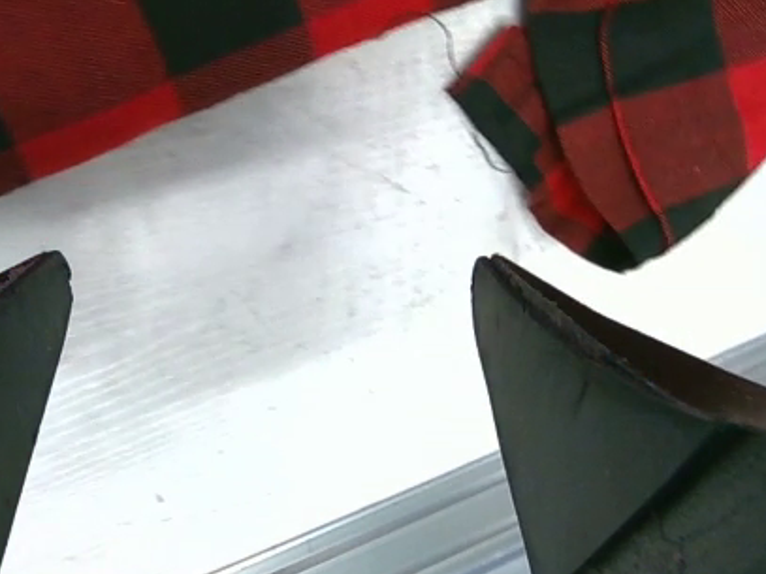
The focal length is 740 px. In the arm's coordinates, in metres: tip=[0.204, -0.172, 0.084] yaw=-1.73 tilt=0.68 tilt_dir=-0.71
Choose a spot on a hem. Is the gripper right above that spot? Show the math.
Hem: pixel (157, 110)
Spot straight below the gripper: (186, 172)
Gap right in the picture ≈ -0.010 m
Gap up in the picture ≈ 0.022 m
Picture right, in the arm's axes = (cos(yaw), sin(yaw)) = (cos(-1.73), sin(-1.73)) = (-0.159, -0.987)
Picture up, in the arm's axes = (-sin(yaw), cos(yaw)) = (0.987, -0.159)
Move = gap right × picture right + gap up × picture up = -0.010 × (-0.159, -0.987) + 0.022 × (0.987, -0.159) = (0.023, 0.006) m
Goal = tip + move = (0.204, -0.172) + (0.023, 0.006) = (0.227, -0.166) m
Distance to move = √(0.023² + 0.006²) = 0.024 m
Lined up (within 0.02 m)? 0.024 ≥ 0.02, so no
